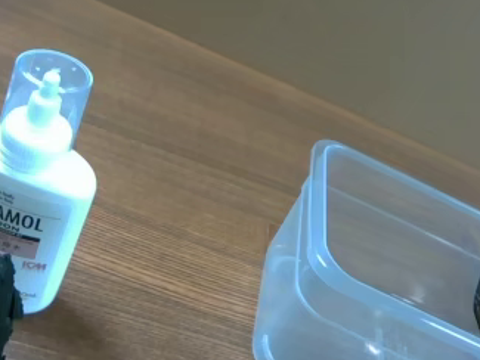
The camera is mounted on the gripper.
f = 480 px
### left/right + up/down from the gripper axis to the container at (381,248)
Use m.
right 0.101 m / down 0.184 m

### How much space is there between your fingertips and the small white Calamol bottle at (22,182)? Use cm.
13.4 cm

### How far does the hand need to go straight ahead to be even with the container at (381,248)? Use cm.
21.3 cm

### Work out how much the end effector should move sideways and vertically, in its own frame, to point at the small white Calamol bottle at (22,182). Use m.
left 0.091 m / down 0.039 m

